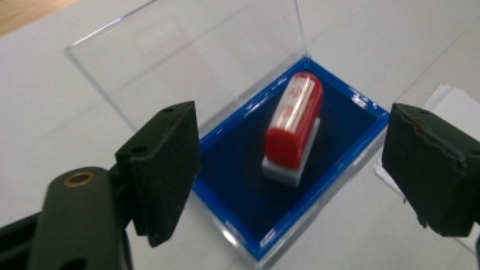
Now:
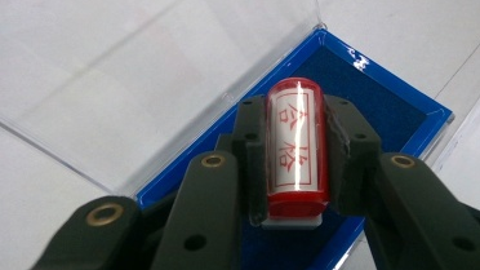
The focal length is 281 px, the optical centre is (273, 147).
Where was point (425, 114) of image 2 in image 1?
[375, 117]
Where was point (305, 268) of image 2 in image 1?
[286, 211]
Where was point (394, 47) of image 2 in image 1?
[360, 72]
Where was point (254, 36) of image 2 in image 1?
[259, 61]
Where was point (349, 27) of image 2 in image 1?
[328, 58]
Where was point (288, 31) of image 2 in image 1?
[284, 58]
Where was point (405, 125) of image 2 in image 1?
[361, 124]
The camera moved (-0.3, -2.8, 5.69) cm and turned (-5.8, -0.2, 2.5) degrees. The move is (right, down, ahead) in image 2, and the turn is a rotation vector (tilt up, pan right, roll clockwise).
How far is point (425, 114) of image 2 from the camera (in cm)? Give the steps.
In image 1: (375, 117)
Lens distortion: small
Without the rotation = (375, 117) rotated by (5.8, 0.2, -2.5) degrees = (376, 83)
Parallax in x = 376 - 425 = -49 px
Pixels from centre = 376 - 273 = 103 px
Depth = (focal length * move right - pixels from centre * move ahead) / parallax = (281 * (-0.3) - 103 * 5.69) / (-49) = (-84.3 - 586.07) / (-49) = -670.37 / (-49) = 13.7 cm
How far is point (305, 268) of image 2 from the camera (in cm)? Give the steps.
In image 1: (286, 211)
Lens distortion: small
Without the rotation = (286, 211) rotated by (5.8, 0.2, -2.5) degrees = (289, 181)
Parallax in y = 181 - 268 = -87 px
Pixels from centre = 181 - 147 = 34 px
Depth = (focal length * move down - pixels from centre * move ahead) / parallax = (281 * (-2.8) - 34 * 5.69) / (-87) = (-786.8 - 193.46) / (-87) = -980.26 / (-87) = 11.3 cm
